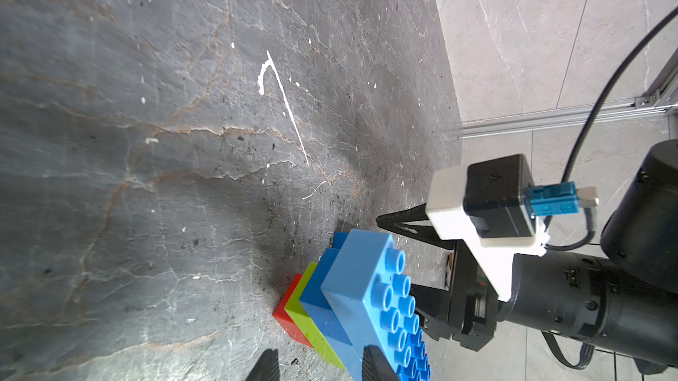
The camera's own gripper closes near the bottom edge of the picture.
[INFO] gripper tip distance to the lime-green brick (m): 0.047
